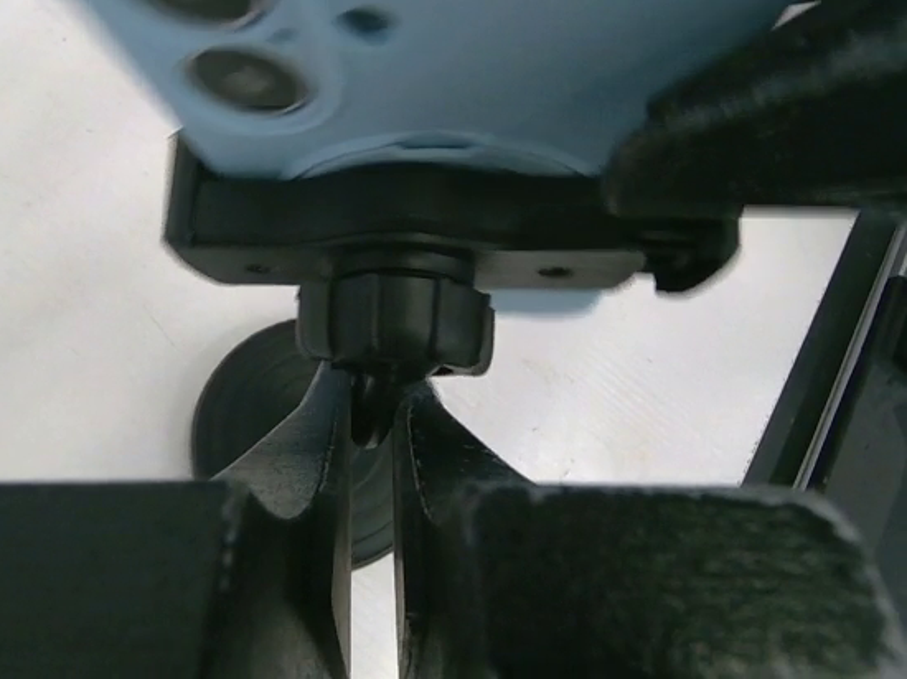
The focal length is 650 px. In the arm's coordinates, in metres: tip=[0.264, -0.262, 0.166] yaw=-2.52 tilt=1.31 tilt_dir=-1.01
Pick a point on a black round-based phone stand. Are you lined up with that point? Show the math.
Black round-based phone stand: at (396, 320)
Spot straight below the gripper: (376, 368)
Offset right in the picture ~ -0.007 m (measured in the arm's xy plane; from this camera angle, the point appears right of the landing spot)
Offset up in the picture ~ -0.008 m (measured in the arm's xy plane; from this camera angle, the point appears above the landing spot)
Picture right, in the arm's axes = (cos(yaw), sin(yaw)) = (cos(-2.52), sin(-2.52)) = (-0.813, -0.582)
Picture up, in the arm's axes = (-sin(yaw), cos(yaw)) = (0.582, -0.813)
Move = offset right * picture right + offset up * picture up = -0.007 * (-0.813, -0.582) + (-0.008) * (0.582, -0.813) = (0.001, 0.011) m
Target = tip + move = (0.264, -0.262) + (0.001, 0.011) = (0.265, -0.251) m
Distance to move = sqrt(0.001**2 + 0.011**2) = 0.011 m
Lined up (within 0.02 m)? 0.011 < 0.02, so yes
